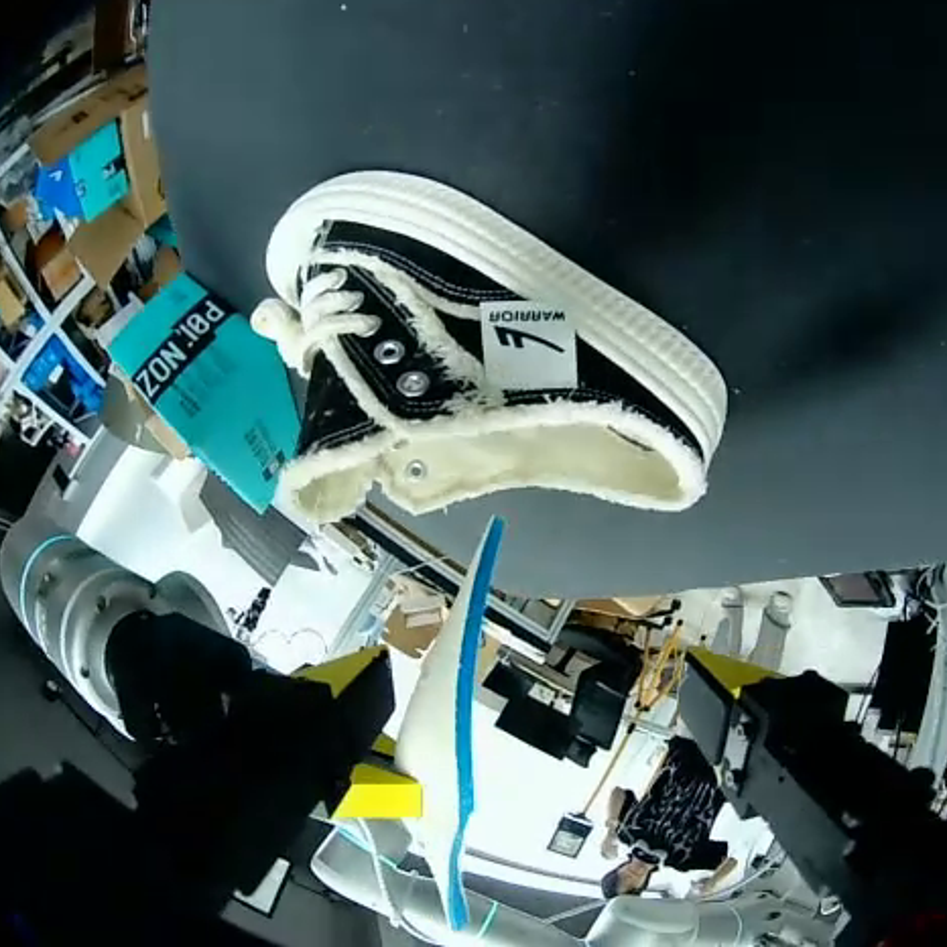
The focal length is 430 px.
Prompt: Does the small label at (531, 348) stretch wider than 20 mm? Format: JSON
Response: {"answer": true}

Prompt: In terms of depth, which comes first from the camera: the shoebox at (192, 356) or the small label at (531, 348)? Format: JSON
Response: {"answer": "small label"}

